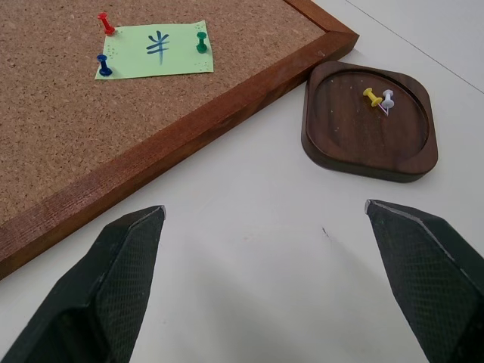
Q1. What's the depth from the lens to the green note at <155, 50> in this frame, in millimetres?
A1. It's about 212 mm away.

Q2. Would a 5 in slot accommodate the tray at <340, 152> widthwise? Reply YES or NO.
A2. YES.

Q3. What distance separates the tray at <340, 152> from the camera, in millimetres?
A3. The camera is 188 mm from the tray at <340, 152>.

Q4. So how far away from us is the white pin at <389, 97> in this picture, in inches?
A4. About 8.1 in from the camera.

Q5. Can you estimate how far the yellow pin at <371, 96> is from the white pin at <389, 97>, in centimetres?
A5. It comes to 1.2 cm.

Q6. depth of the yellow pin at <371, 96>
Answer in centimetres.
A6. Around 20.6 cm.

